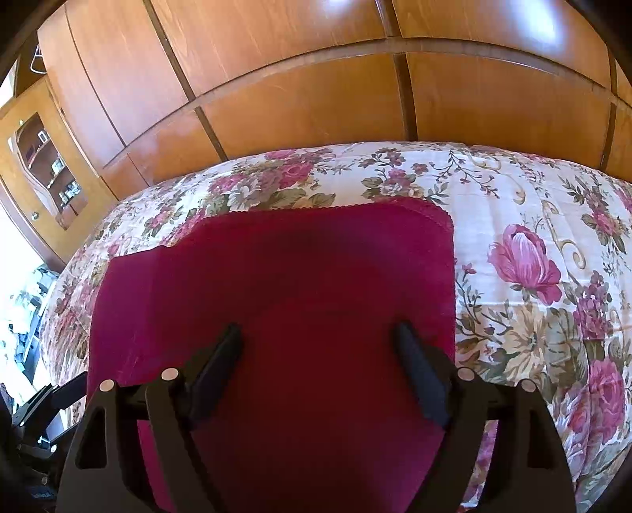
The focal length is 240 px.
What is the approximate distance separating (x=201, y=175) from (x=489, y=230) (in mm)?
474

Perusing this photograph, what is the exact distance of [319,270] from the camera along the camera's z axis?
0.133m

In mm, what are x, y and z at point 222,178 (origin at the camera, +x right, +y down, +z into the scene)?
(-144, -130, 337)

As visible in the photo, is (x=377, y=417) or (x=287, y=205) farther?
(x=287, y=205)

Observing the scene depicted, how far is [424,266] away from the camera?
4.96 inches

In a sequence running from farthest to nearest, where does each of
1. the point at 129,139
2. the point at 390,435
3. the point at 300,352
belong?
the point at 129,139 → the point at 300,352 → the point at 390,435

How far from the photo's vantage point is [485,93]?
0.211 metres

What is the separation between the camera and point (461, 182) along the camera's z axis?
0.187 meters

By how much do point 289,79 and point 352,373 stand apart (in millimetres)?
401

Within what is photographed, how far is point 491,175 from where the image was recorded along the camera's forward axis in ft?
0.594

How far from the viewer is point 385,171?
0.744 ft

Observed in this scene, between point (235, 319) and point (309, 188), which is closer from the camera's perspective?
point (235, 319)

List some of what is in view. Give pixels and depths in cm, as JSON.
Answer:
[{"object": "dark red garment", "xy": [300, 308], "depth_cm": 12.2}]

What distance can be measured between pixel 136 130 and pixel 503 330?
2.676ft

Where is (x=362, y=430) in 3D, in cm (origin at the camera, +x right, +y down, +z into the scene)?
(1.9, 6.9, 8.2)

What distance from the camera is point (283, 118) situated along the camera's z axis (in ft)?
1.205

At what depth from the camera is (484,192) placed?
17.2cm

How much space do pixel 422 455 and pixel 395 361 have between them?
4.7cm
